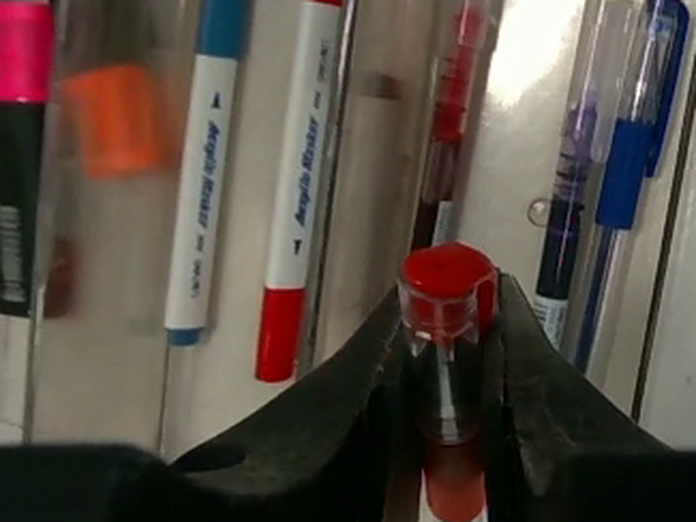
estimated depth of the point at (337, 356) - 4.2 in.
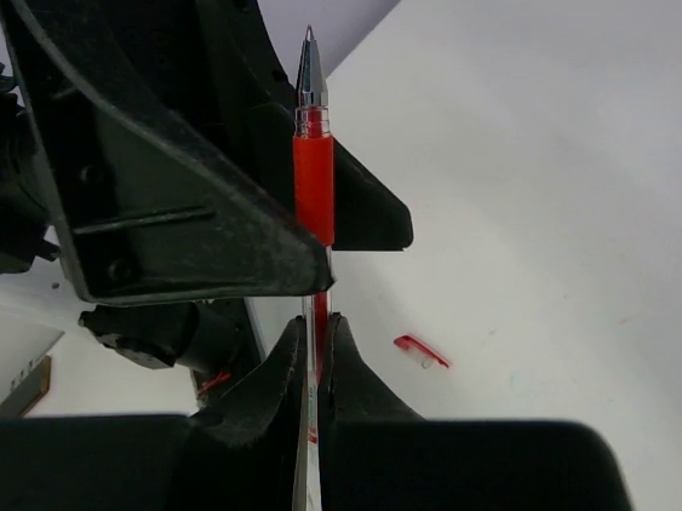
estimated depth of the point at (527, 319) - 12.6 in.
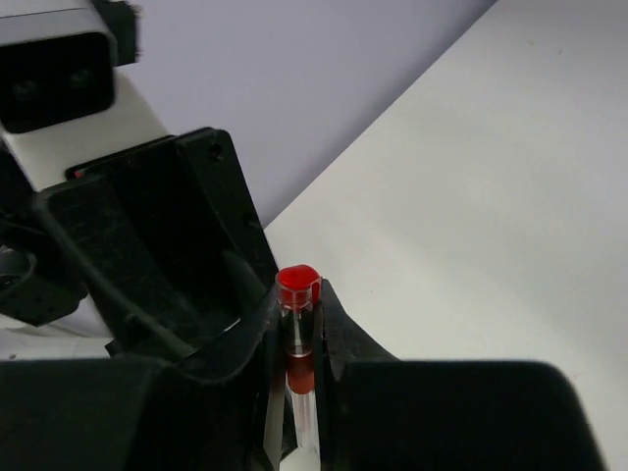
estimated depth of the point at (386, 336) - 18.0 in.
